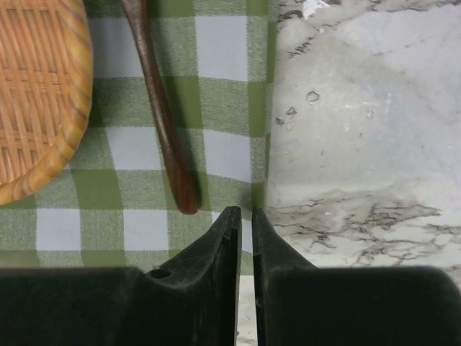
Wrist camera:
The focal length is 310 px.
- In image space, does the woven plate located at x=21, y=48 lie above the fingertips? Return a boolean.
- True.
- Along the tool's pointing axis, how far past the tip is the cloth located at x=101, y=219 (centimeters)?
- Something like 1.2 cm.
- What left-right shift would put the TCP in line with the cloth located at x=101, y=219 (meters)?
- About 0.082 m to the left, I think.
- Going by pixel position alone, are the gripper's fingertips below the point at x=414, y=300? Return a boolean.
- False.
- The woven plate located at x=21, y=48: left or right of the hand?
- Left, as far as I can tell.
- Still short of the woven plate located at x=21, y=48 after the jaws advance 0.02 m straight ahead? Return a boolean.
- True
